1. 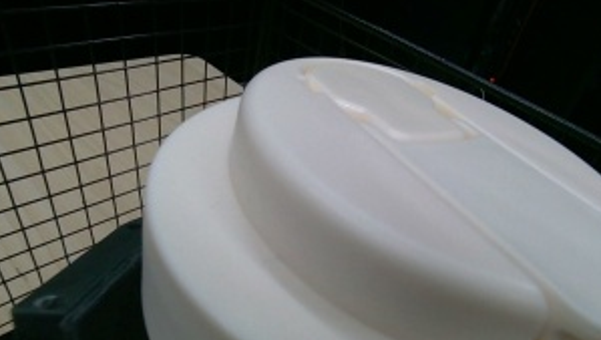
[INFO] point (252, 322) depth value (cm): 4.9
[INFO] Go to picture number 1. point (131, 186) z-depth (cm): 32.9
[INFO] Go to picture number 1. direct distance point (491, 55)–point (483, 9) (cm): 26.4
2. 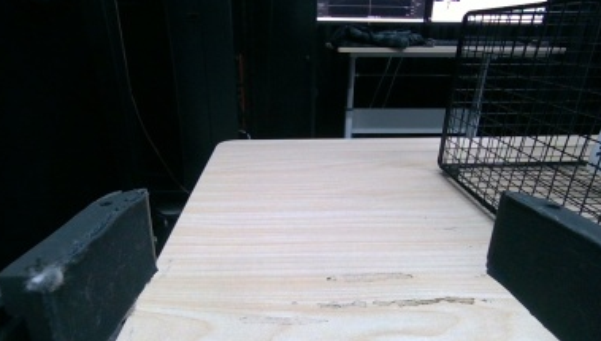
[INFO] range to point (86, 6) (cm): 112.5
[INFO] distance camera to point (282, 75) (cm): 164.0
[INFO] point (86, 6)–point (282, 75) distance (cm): 81.7
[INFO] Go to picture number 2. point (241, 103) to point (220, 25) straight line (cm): 39.1
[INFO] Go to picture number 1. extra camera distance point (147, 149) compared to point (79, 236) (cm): 8.4
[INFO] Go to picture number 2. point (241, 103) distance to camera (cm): 167.7
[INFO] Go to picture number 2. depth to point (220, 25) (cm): 138.5
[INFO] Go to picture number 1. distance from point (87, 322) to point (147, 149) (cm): 32.1
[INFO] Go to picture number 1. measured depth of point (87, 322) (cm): 6.2
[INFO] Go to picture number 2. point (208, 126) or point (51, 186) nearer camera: point (51, 186)
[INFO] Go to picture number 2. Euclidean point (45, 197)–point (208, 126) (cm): 68.9
